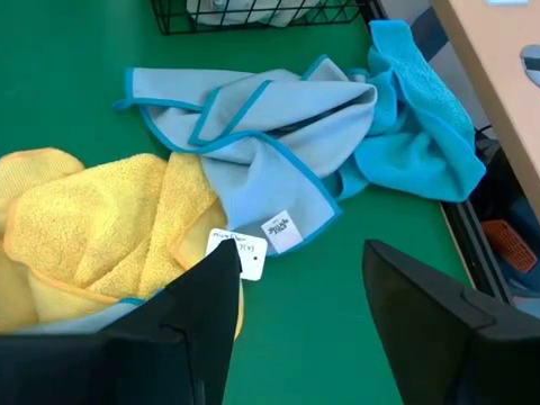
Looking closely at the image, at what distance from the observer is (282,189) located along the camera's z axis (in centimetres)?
31.1

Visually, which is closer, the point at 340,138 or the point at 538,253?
the point at 340,138

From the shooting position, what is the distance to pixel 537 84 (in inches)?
18.81

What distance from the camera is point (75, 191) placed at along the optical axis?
0.29 meters

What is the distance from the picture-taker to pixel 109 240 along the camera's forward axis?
28.4cm

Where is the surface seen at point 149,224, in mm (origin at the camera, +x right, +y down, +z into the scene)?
(-103, 19, 307)

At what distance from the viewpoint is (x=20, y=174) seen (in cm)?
28.7

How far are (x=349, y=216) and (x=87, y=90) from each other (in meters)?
0.29

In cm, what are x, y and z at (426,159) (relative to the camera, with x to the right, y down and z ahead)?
(16.4, -4.5, 38.3)

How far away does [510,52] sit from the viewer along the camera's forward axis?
1.600ft

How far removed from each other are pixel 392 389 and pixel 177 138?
300 millimetres

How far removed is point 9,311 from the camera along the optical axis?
0.26m

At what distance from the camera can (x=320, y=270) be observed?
1.140 ft

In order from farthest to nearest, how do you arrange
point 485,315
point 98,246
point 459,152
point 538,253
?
point 538,253 > point 459,152 > point 98,246 > point 485,315

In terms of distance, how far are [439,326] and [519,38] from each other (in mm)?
590

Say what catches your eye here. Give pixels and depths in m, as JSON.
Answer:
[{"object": "yellow towel", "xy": [98, 214], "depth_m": 0.289}, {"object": "teal towel", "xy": [413, 101], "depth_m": 0.390}]

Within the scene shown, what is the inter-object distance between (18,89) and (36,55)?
0.04m

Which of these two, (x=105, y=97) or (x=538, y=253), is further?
(x=538, y=253)
